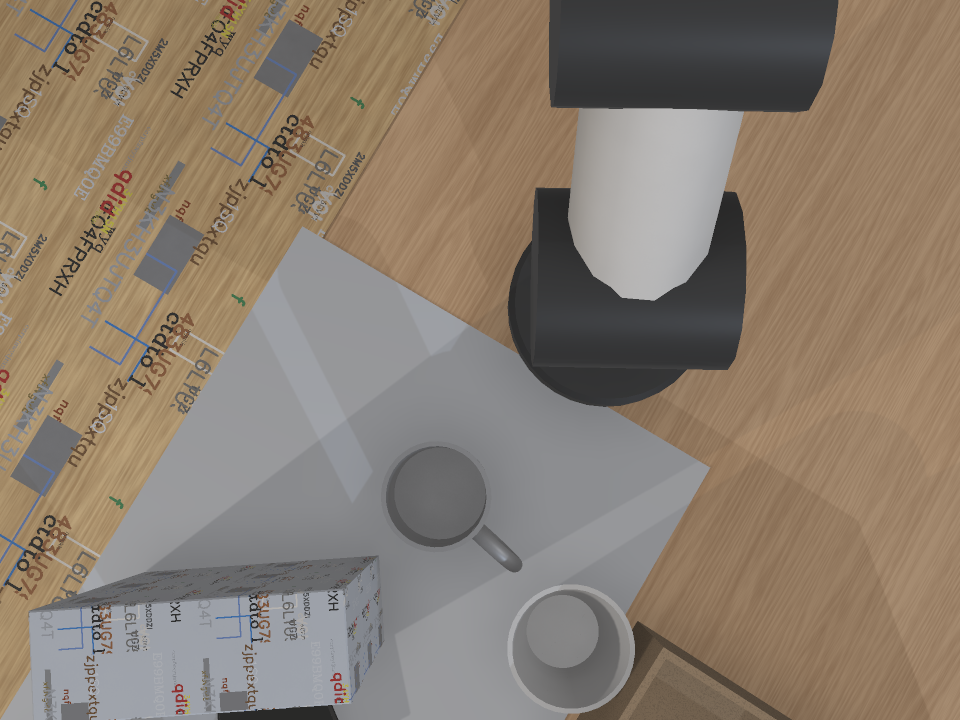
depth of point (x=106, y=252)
From where the picture was taken, point (x=106, y=252) is about 168.1 centimetres away.
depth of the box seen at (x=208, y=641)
From where the picture was taken, the box seen at (x=208, y=641) is about 63.1 centimetres away.
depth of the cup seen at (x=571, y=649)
From where the picture was taken, the cup seen at (x=571, y=649) is about 84.4 centimetres away.
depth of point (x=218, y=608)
From where the picture was taken, point (x=218, y=608) is about 63.2 centimetres away.
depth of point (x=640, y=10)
From where the picture was taken, point (x=640, y=10) is about 50.3 centimetres away.
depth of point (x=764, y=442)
From where the picture was taken, point (x=764, y=442) is about 86.0 centimetres away.
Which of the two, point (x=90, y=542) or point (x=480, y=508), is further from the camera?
Depth comparison of point (x=90, y=542) and point (x=480, y=508): the farther is point (x=90, y=542).
